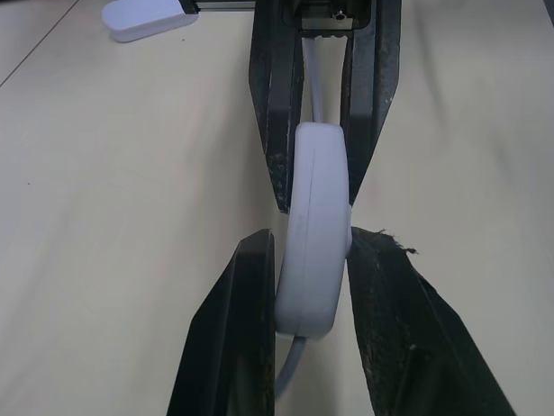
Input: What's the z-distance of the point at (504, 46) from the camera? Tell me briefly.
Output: The distance from the camera to the point at (504, 46) is 234 mm.
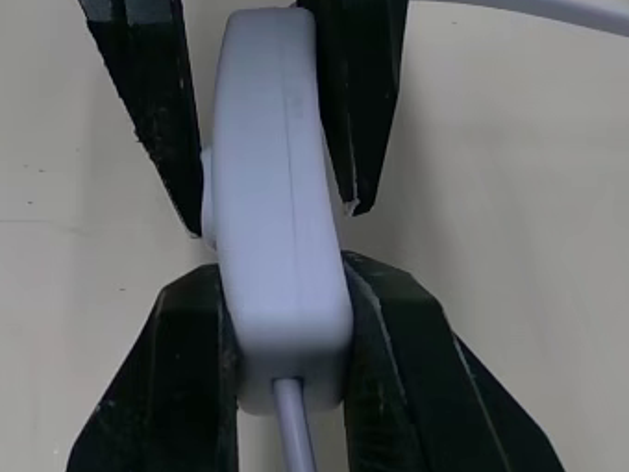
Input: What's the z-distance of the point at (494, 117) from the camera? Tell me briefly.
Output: The distance from the camera to the point at (494, 117) is 212 mm.
